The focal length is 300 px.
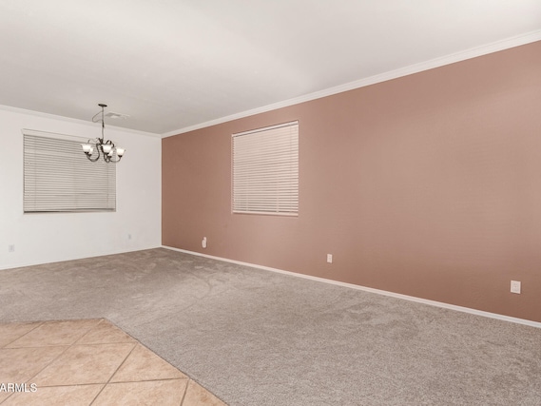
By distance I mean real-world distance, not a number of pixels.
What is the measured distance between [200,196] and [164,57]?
3.27 metres

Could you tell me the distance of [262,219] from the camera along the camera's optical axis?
16.6ft

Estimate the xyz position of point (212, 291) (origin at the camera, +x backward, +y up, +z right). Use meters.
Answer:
(-3.83, -1.13, -0.74)

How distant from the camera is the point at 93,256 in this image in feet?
19.8

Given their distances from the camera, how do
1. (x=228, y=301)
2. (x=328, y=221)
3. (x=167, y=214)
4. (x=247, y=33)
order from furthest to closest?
(x=167, y=214), (x=328, y=221), (x=228, y=301), (x=247, y=33)

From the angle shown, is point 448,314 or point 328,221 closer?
point 448,314

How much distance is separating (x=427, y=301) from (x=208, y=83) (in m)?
3.80

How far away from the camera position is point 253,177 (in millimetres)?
5207

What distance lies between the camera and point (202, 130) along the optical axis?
20.0ft

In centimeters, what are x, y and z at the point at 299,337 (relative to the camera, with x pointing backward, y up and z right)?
(-255, -115, 25)

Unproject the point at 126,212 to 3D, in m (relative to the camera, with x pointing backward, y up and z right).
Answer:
(-6.55, -0.21, -3.13)

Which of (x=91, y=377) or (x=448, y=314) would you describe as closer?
(x=91, y=377)

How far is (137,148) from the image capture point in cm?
670

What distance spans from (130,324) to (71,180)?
13.8ft

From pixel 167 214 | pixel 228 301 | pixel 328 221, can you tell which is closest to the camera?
pixel 228 301

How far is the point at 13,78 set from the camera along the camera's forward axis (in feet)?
12.4

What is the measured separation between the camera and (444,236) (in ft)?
10.7

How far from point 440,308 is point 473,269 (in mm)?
539

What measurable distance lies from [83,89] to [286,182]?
3.16 metres

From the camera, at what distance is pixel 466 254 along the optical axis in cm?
312

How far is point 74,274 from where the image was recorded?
4.66m

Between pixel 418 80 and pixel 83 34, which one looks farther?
pixel 418 80

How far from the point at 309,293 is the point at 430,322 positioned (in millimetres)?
1383
